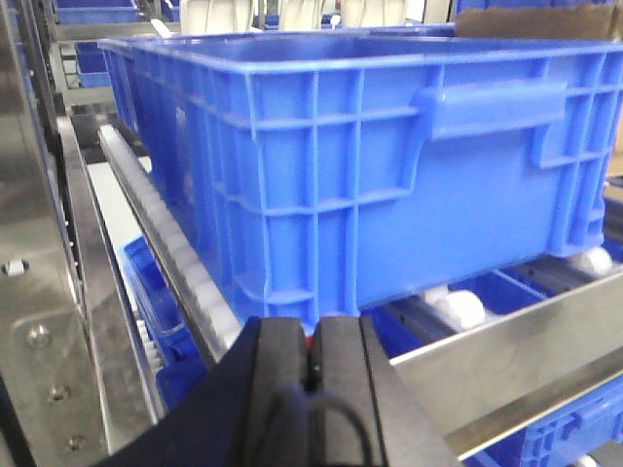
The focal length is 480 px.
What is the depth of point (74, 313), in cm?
28.4
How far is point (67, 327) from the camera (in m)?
0.286
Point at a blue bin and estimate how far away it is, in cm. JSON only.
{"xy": [370, 164], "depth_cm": 27.0}
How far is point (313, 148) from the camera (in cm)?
25.1
